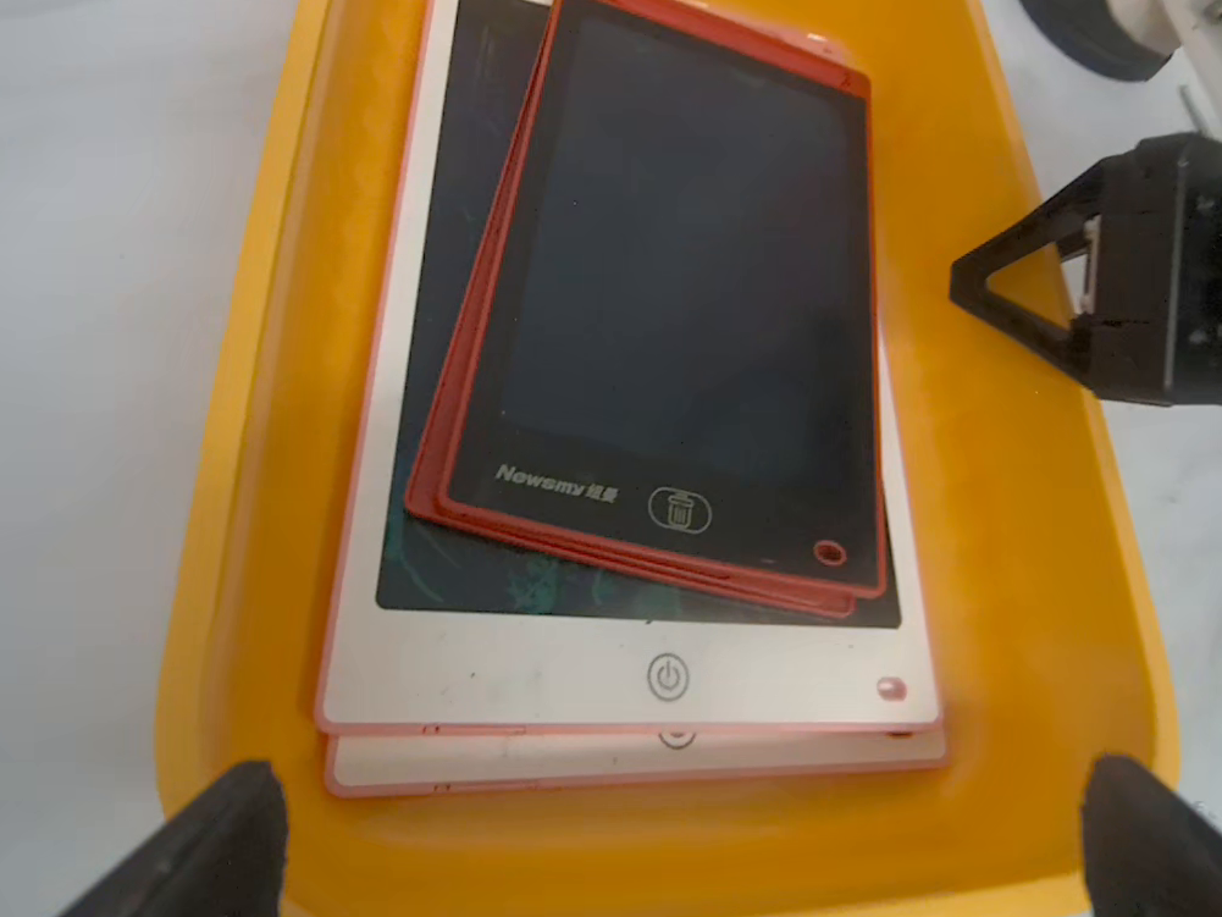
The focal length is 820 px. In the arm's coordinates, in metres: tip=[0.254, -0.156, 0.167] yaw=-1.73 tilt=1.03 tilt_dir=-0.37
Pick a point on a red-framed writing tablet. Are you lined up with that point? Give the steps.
Red-framed writing tablet: pixel (684, 277)
Where the gripper would land if it went straight down: (507, 832)
Offset right in the picture ≈ 0.041 m
Offset up in the picture ≈ 0.157 m
Picture right, in the arm's axes = (cos(yaw), sin(yaw)) = (cos(-1.73), sin(-1.73)) = (-0.159, -0.987)
Picture up, in the arm's axes = (-sin(yaw), cos(yaw)) = (0.987, -0.159)
Move = offset right × picture right + offset up × picture up = 0.041 × (-0.159, -0.987) + 0.157 × (0.987, -0.159) = (0.148, -0.065) m
Goal = tip + move = (0.254, -0.156) + (0.148, -0.065) = (0.402, -0.221) m
Length of the move = √(0.148² + (-0.065)²) = 0.162 m
Lined up (within 0.02 m)? 0.162 ≥ 0.02, so no
